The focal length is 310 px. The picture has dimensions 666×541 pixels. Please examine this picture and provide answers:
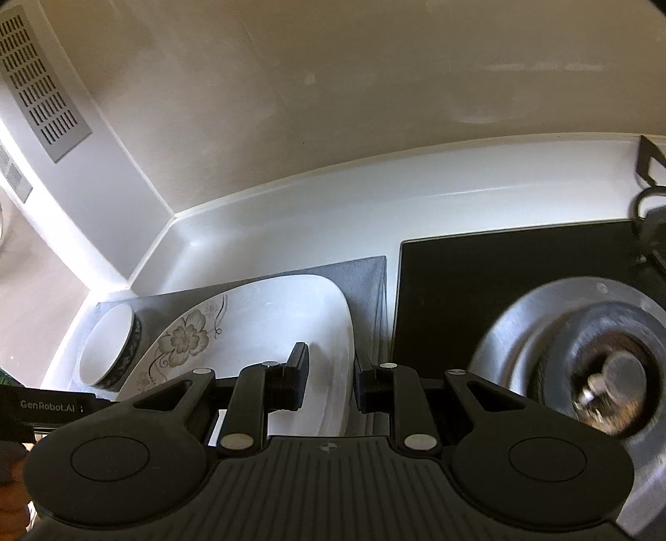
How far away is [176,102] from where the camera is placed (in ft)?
1.04

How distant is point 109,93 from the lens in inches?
11.93

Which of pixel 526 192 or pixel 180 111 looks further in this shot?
pixel 180 111

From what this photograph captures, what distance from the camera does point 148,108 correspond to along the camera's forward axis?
0.32 m

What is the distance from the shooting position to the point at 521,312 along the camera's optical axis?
0.650 feet

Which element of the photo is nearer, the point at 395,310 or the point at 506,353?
the point at 506,353

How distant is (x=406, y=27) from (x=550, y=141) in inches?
7.29

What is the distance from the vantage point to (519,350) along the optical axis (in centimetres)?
18.0

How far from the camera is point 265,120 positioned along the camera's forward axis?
324 millimetres

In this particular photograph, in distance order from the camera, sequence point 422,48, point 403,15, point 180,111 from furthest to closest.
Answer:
point 180,111, point 422,48, point 403,15

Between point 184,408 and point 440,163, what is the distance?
1.056 feet

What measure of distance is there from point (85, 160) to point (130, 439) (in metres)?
0.45

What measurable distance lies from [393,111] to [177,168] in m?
0.31

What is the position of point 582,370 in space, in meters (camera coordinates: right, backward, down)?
(0.142, -0.125, 0.051)

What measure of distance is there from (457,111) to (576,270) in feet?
0.63

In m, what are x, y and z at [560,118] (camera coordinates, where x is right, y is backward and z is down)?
(0.248, -0.230, -0.169)

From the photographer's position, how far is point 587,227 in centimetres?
21.6

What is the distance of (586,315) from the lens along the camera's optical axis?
0.14 m

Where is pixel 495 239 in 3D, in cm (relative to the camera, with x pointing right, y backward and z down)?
(15.4, -25.5, -3.5)

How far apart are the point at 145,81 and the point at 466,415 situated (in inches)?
17.74

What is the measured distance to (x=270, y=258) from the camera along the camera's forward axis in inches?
14.49

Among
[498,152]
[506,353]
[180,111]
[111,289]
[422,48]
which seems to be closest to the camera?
[506,353]

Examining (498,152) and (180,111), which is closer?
(498,152)
